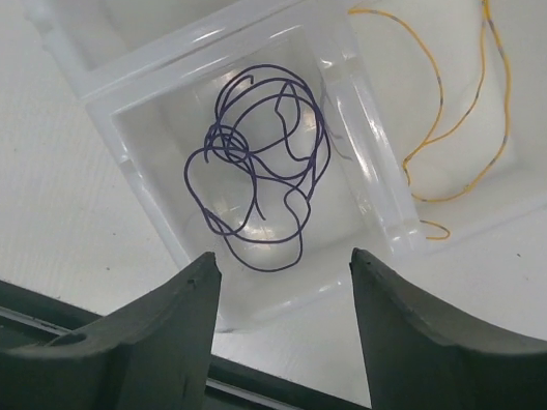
> Which is further into the scene, the spot at (x=222, y=148) or the spot at (x=500, y=306)?
A) the spot at (x=500, y=306)
B) the spot at (x=222, y=148)
A) the spot at (x=500, y=306)
> Please report the distance between the lens and the spot at (x=524, y=240).
A) 44.5 cm
B) 30.8 cm
C) 93.1 cm
D) 64.4 cm
B) 30.8 cm
> How do the spot at (x=545, y=299) and the spot at (x=398, y=141) compare, which is closer to the camera?
A) the spot at (x=398, y=141)
B) the spot at (x=545, y=299)
A) the spot at (x=398, y=141)
> At what distance from the camera does the spot at (x=282, y=212) appear?
A) 58.1 cm
B) 29.2 cm
B) 29.2 cm
> Please report the distance between the lens and the spot at (x=238, y=303).
A) 16.7 cm
B) 26.7 cm
C) 10.5 cm
B) 26.7 cm
